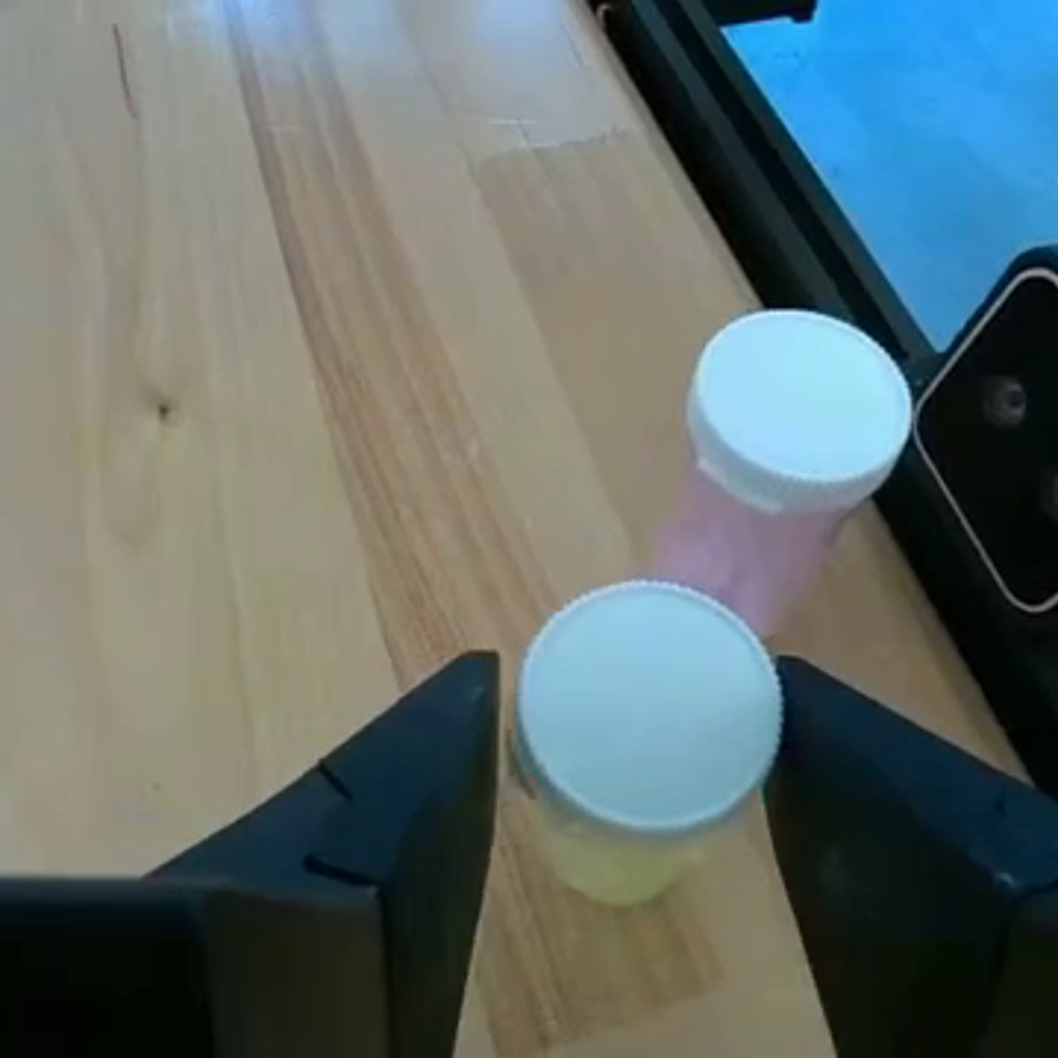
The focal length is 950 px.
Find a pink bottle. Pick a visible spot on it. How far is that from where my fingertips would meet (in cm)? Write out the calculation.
Where the fingertips would meet: pixel (635, 703), depth ≈ 11.0 cm
Pink bottle: pixel (794, 392), depth ≈ 11.6 cm
Ahead = object depth − fingertip depth = 11.6 − 11.0 = 0.6 cm
Right of the fingertips ≈ 2.0 cm
Down from the fingertips ≈ -3.7 cm
Distance = √(ahead² + right² + down²) = √(0.6² + 2.0² + (-3.7)²) = 4.2 cm
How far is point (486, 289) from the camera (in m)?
0.206
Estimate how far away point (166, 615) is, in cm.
16.4
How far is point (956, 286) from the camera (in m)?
1.358
